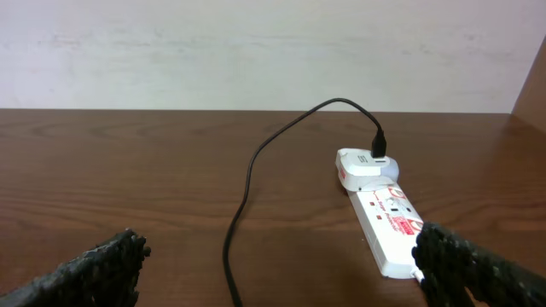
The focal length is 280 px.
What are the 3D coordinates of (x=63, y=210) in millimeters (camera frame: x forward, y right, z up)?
(340, -257, -72)

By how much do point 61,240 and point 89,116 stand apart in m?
0.36

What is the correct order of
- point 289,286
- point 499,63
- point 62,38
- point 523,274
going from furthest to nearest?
point 499,63 > point 62,38 > point 289,286 > point 523,274

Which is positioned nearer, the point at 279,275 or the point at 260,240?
the point at 279,275

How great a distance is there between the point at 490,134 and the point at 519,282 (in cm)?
59.9

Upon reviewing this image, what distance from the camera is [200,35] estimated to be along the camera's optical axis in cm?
53.7

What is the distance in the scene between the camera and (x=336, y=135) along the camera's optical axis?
51.7 cm

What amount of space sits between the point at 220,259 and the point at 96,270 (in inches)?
8.86

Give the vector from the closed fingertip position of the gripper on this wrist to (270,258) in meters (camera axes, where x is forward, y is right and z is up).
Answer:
(0.189, 0.000, -0.075)

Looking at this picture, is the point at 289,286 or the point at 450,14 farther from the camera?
the point at 450,14

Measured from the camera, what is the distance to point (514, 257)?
0.29 metres

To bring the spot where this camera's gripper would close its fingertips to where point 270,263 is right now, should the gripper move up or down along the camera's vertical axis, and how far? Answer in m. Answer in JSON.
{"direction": "down", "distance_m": 0.078}

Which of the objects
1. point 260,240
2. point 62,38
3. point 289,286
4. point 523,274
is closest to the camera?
point 523,274

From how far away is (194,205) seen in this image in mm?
351

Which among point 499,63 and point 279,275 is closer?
point 279,275

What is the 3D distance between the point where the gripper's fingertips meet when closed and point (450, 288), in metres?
0.06

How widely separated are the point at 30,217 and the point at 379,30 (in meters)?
0.63

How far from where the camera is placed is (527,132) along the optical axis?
1.749ft

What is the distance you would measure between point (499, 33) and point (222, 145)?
0.58 meters

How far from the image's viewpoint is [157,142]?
48.7cm

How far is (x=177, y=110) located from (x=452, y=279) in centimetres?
60.7

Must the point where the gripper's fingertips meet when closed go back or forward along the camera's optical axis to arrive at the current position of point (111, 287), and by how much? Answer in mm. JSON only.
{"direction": "back", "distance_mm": 18}

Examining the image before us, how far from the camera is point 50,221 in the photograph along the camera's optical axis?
1.065 ft

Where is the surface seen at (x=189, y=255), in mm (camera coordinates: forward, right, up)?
(286, -84, -107)

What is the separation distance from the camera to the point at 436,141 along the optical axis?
19.75 inches

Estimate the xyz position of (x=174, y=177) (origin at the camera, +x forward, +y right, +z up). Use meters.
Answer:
(0.401, -0.139, -0.037)

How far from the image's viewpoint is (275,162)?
1.432 ft
